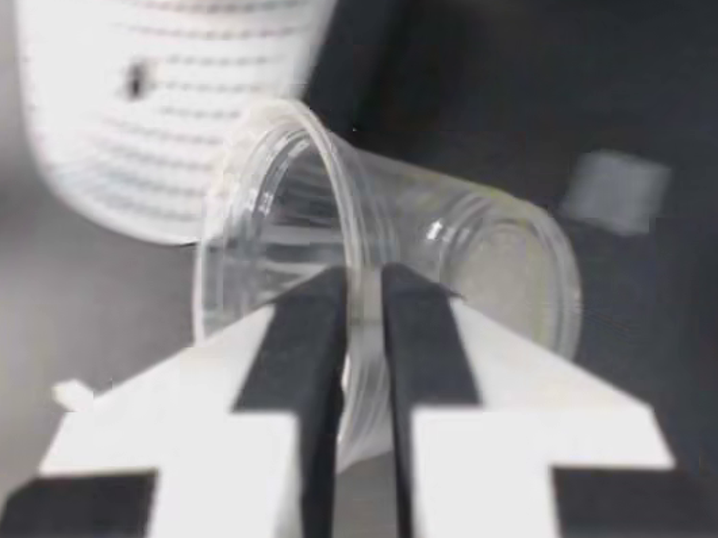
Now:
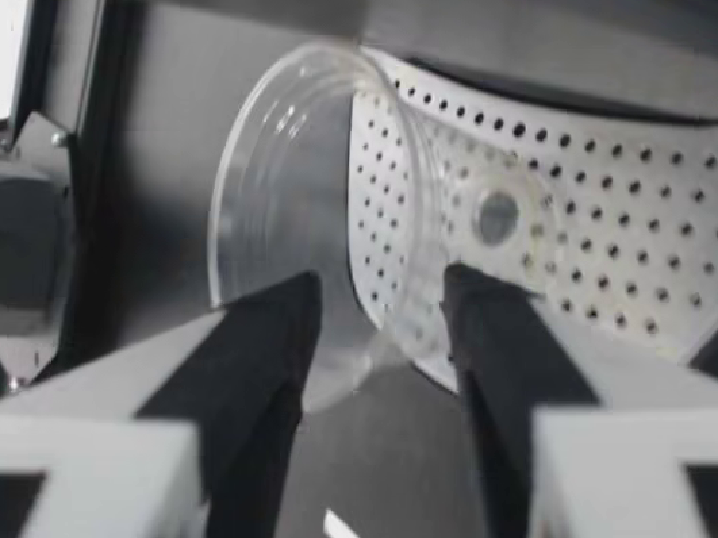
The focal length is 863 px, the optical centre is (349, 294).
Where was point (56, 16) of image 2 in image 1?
out of view
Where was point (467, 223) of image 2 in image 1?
[115, 88]
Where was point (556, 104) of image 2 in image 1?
out of view
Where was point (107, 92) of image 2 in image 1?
out of view
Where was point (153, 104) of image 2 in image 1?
out of view
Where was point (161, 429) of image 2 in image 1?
on the gripper
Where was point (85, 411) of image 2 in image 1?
on the gripper
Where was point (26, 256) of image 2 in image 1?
out of view
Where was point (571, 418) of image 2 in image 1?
on the gripper
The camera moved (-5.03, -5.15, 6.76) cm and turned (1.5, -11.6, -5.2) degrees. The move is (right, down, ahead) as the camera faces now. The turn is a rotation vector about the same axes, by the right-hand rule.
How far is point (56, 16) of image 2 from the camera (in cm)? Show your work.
Match in image 1: out of view, so can't triangulate
Depth: about 67.9 cm
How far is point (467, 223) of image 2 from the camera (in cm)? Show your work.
Match in image 1: (115, 88)
Lens distortion: small
With the camera's turn undone = (115, 88) rotated by (-1.5, 11.6, 5.2) degrees = (313, 106)
Disparity in x = 313 - 467 = -154 px
Pixels from centre = 313 - 349 = -36 px
Depth = (focal length * move right - pixels from centre * move ahead) / disparity = (863 * (-5.03) - (-36) * 6.76) / (-154) = (-4340.89 - (-243.36)) / (-154) = -4097.53 / (-154) = 26.6 cm
